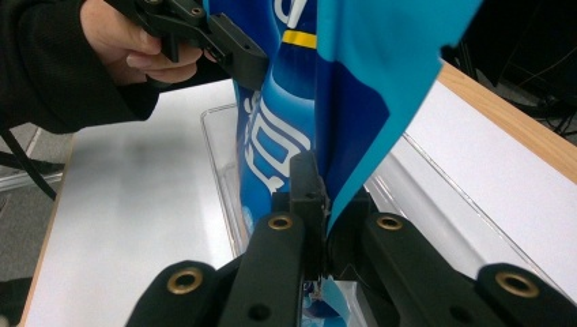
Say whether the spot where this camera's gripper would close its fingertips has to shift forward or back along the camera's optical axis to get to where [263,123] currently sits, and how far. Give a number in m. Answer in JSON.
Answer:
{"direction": "forward", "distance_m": 0.023}

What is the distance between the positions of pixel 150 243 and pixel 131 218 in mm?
40

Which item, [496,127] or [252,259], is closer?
[252,259]

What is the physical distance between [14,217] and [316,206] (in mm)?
1460

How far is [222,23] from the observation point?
0.15 metres

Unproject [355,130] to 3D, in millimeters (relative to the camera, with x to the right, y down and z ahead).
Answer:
(16, -8, 70)

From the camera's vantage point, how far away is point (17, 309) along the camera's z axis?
0.30 m

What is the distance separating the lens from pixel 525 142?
1.177 feet

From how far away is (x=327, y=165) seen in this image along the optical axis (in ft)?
0.28

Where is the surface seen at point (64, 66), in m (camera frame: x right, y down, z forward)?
(-0.173, -0.075, 0.227)

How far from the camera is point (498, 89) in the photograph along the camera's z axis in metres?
1.39

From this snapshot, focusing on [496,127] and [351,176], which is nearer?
[351,176]

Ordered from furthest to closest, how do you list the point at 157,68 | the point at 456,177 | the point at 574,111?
the point at 574,111
the point at 456,177
the point at 157,68

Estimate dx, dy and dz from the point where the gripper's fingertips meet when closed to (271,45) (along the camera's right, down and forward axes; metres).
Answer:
(-0.017, -0.064, 0.033)

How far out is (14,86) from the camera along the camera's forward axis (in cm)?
23.2

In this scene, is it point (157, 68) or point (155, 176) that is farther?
point (155, 176)

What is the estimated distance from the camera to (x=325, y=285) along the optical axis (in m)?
0.10

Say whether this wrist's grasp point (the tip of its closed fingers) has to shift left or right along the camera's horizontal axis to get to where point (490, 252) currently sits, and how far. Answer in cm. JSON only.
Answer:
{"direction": "right", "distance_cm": 16.1}

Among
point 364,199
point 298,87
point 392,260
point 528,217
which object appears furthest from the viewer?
point 528,217

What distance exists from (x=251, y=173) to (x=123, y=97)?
0.20 m

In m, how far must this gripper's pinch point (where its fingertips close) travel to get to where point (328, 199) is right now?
0.03

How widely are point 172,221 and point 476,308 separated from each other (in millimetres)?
279

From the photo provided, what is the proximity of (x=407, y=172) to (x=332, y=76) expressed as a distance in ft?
0.88

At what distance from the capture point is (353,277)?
84mm

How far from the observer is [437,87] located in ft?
1.37

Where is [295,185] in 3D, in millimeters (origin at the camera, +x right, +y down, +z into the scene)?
(2, 7, 86)

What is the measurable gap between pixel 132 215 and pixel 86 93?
0.398ft
